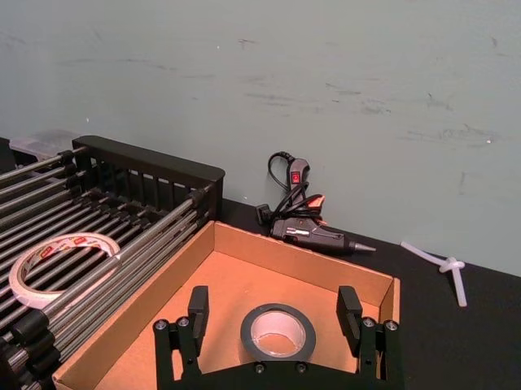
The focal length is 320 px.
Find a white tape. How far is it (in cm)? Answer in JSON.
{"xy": [33, 298], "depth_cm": 26.7}
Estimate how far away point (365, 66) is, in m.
0.336
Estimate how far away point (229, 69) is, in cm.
39.5
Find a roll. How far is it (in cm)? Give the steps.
Pixel: (278, 332)
Opposite edges: (240, 331), (314, 331)
Span in pixels = 314 - 240 = 74 px
True span ≈ 5.8 cm
Distance from the camera = focal length * true span / span in pixels = 320 * 5.8 / 74 = 25.1 cm
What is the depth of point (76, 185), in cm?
41.7
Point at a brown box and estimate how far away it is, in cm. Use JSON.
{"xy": [248, 270], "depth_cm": 34.9}
